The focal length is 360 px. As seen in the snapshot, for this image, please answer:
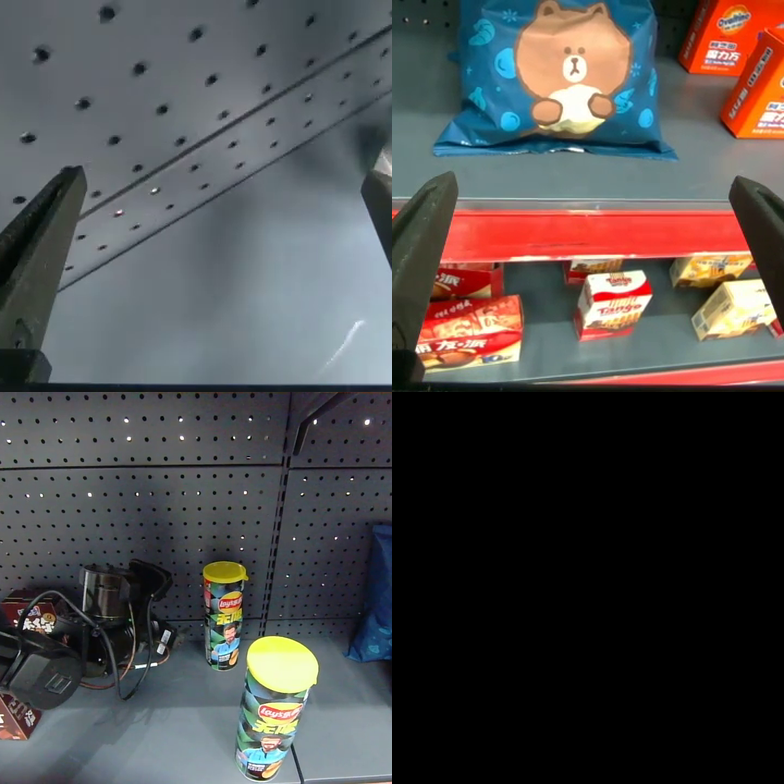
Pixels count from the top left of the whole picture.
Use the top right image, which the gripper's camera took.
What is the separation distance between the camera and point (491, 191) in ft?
0.903

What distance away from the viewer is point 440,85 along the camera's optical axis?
365mm

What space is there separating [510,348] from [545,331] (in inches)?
3.53

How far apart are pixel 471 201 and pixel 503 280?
17.75 inches

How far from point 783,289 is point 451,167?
253mm

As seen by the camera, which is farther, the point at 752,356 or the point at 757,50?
the point at 752,356

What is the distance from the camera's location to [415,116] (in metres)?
0.322

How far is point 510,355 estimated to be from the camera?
0.577 meters

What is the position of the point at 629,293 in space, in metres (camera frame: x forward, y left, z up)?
(0.575, -0.067, -0.156)

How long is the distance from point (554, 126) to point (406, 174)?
12.4cm

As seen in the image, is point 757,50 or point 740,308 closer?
point 757,50

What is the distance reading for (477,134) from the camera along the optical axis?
291 millimetres

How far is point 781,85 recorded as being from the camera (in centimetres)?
36.1

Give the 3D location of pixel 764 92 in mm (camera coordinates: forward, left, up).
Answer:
(363, -176, 104)

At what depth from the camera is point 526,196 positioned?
278mm

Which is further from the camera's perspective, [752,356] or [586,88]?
[752,356]

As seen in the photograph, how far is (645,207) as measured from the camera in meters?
0.295

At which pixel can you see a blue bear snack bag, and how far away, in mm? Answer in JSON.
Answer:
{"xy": [563, 75], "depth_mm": 282}
